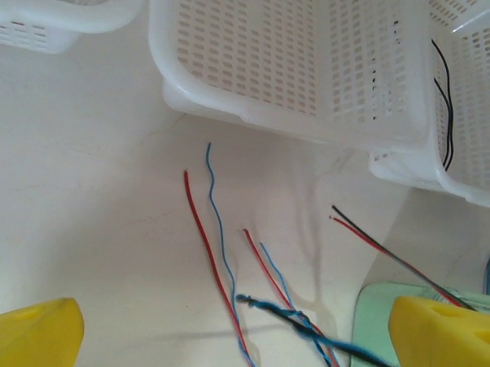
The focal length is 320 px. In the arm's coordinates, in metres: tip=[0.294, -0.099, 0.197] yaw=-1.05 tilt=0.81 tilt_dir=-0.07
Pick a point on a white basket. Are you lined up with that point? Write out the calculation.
White basket: at (51, 34)
Going straight down, the gripper lands at: (119, 280)
Offset right in the picture ≈ -0.059 m
Offset up in the picture ≈ 0.156 m
Picture right, in the arm's axes = (cos(yaw), sin(yaw)) = (cos(-1.05), sin(-1.05)) = (0.498, -0.867)
Picture up, in the arm's axes = (-sin(yaw), cos(yaw)) = (0.867, 0.498)
Move = offset right × picture right + offset up × picture up = -0.059 × (0.498, -0.867) + 0.156 × (0.867, 0.498) = (0.106, 0.129) m
Goal = tip + move = (0.294, -0.099) + (0.106, 0.129) = (0.400, 0.030) m
Length of the move = √(0.106² + 0.129²) = 0.167 m
Lined up (within 0.02 m)? 0.167 ≥ 0.02, so no
